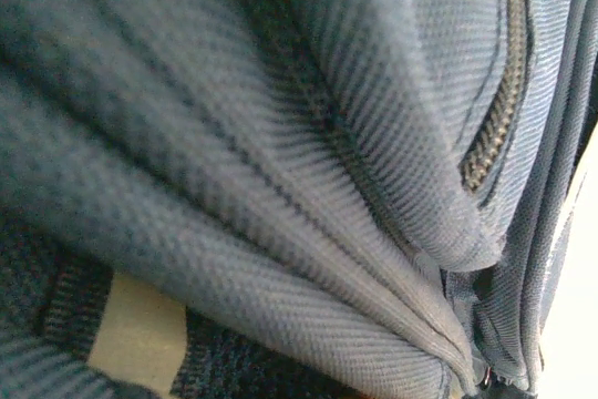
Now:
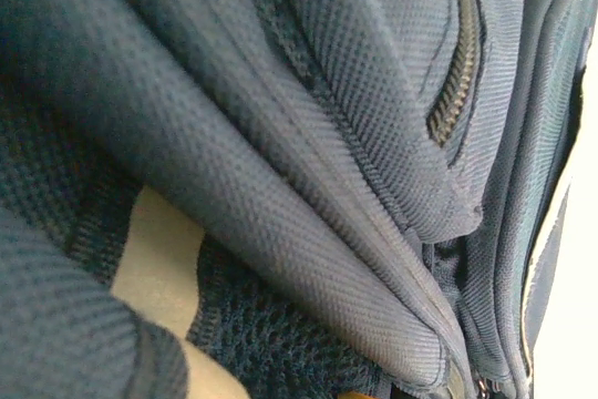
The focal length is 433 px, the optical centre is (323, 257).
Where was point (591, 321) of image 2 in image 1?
[562, 322]
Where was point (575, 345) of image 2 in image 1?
[546, 343]
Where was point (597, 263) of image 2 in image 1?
[571, 266]
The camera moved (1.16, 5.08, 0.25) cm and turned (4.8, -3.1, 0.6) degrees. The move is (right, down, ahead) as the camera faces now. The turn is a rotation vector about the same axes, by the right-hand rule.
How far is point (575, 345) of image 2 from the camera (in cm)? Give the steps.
In image 1: (546, 343)
Lens distortion: small
Without the rotation = (546, 343) rotated by (-4.8, 3.1, -0.6) degrees = (583, 382)
Parallax in y = 382 - 345 = 37 px
Pixels from centre = 382 - 257 = 125 px
Depth = (focal length * move down - pixels from centre * move ahead) / parallax = (433 * 5.08 - 125 * 0.25) / 37 = (2199.64 - 31.25) / 37 = 2168.39 / 37 = 58.6 cm
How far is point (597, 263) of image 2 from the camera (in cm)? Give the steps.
In image 1: (571, 266)
Lens distortion: small
Without the rotation = (571, 266) rotated by (-4.8, 3.1, -0.6) degrees = (605, 301)
Parallax in y = 301 - 263 = 38 px
Pixels from centre = 301 - 257 = 44 px
Depth = (focal length * move down - pixels from centre * move ahead) / parallax = (433 * 5.08 - 44 * 0.25) / 38 = (2199.64 - 11) / 38 = 2188.64 / 38 = 57.6 cm
